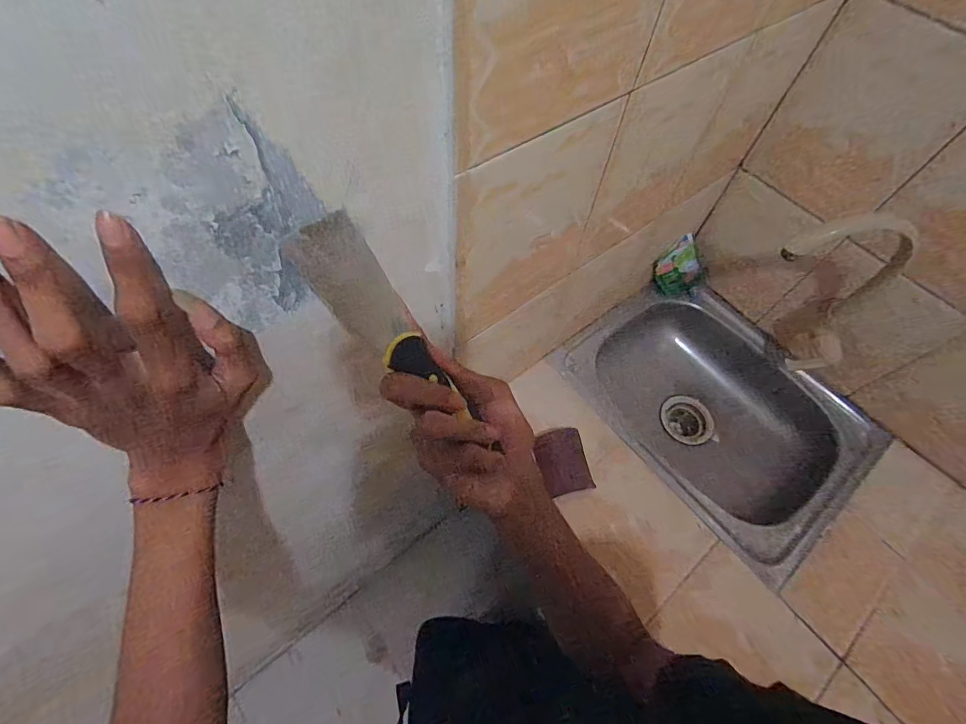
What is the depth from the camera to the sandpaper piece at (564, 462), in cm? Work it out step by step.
Edge pixels: (552, 429), (572, 493)
Physical span across the line of sight ~ 10.9 cm
Apparent span = sqrt((572 - 552)**2 + (493 - 429)**2) = 67 px
Focal length ~ 440 px
Depth = focal length * physical span / apparent span = 440 * 10.9 / 67 = 71.6 cm
